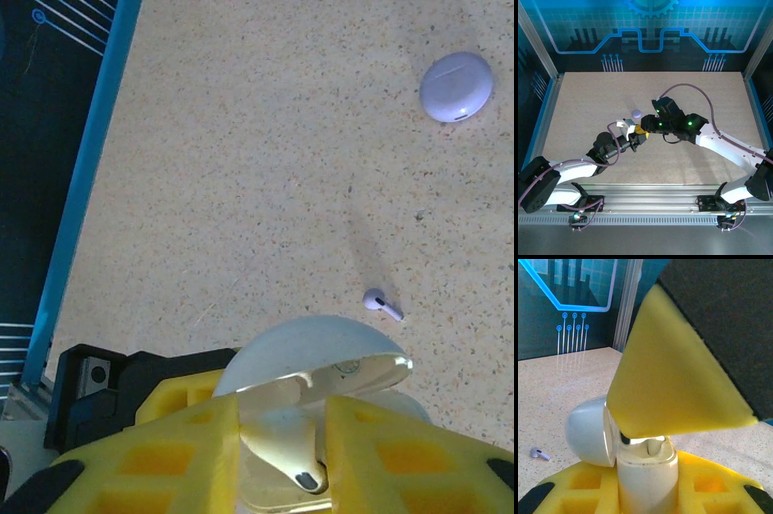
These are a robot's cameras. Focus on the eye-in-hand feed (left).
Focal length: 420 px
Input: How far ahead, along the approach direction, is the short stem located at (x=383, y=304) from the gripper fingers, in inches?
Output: About 8 in, forward only.
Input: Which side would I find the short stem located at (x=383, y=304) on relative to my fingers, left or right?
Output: Hmm, right.
